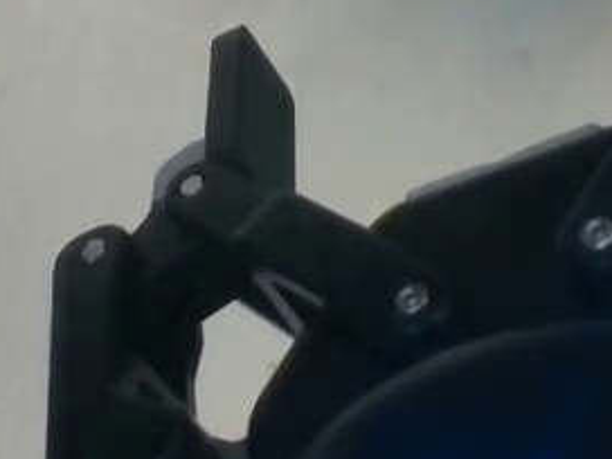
(1) What's the range from the camera to the point at (248, 329)?
[a] 666 millimeters
[b] 1415 millimeters
[c] 6392 millimeters
[d] 3008 millimeters
Solution: a
(2) What's the range from the camera to the point at (73, 223)?
[a] 622 millimeters
[b] 1198 millimeters
Solution: a
(3) What's the range from the camera to the point at (610, 91)?
[a] 633 millimeters
[b] 289 millimeters
[c] 1389 millimeters
[d] 132 millimeters
Solution: a
(4) What's the range from the camera to the point at (410, 154)?
[a] 990 millimeters
[b] 1546 millimeters
[c] 2414 millimeters
[d] 634 millimeters
Solution: d
